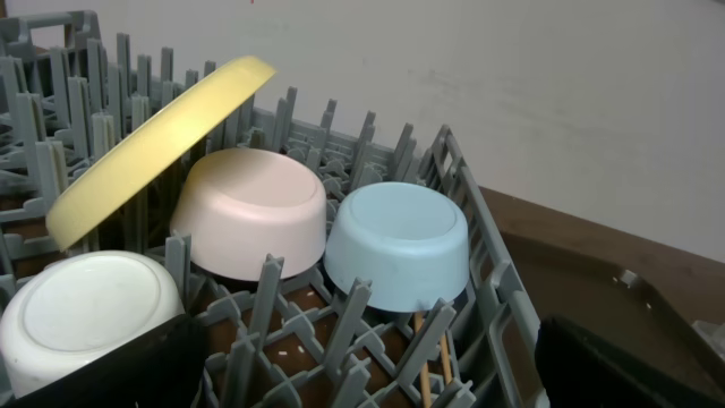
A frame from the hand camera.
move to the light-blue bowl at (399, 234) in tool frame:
Right 1 inch, down 2 inches, forward 6 inches
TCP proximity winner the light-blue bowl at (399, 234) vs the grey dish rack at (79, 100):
The light-blue bowl
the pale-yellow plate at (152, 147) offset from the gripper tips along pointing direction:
4 inches
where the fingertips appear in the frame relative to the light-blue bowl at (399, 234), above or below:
Below
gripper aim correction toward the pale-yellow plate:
Left 4 inches, up 1 inch
